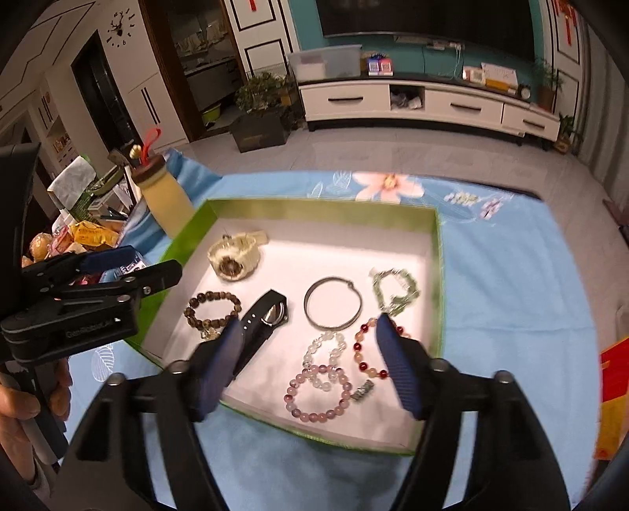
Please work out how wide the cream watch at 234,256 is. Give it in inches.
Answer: About 2.4 inches.
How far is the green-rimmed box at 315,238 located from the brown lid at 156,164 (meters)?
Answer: About 0.263 meters.
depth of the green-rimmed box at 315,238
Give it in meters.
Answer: About 0.288 meters.
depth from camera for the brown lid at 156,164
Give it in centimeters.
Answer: About 28.9 centimeters.
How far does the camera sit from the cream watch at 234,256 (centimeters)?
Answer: About 26.2 centimeters.
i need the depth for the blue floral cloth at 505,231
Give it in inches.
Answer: About 9.9 inches.
